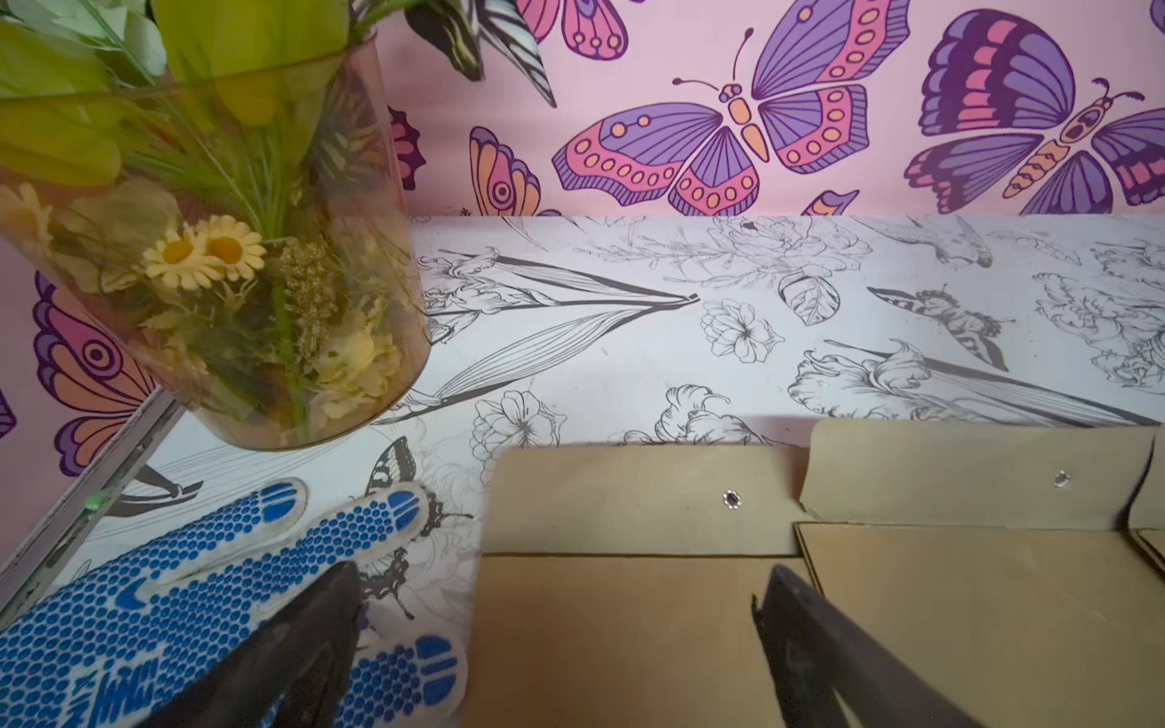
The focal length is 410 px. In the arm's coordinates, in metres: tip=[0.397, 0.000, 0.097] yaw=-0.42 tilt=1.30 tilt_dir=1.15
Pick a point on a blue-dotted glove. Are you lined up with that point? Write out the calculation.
Blue-dotted glove: pixel (131, 633)
Where the gripper would land if lowered vertically: (563, 681)
Offset right in the picture ≈ -0.171 m
Offset up in the picture ≈ 0.015 m
Picture right, in the arm's axes = (cos(yaw), sin(yaw)) = (cos(-0.42), sin(-0.42)) = (0.913, -0.408)
Picture up, in the arm's axes = (-sin(yaw), cos(yaw)) = (0.408, 0.913)
Move = offset right × picture right + offset up × picture up = -0.171 × (0.913, -0.408) + 0.015 × (0.408, 0.913) = (-0.150, 0.083) m
New position = tip + move = (0.397, 0.000) + (-0.150, 0.083) = (0.247, 0.083) m
Length of the move = √((-0.150)² + 0.083²) = 0.171 m
Lined up (within 0.02 m)? 0.171 ≥ 0.02, so no
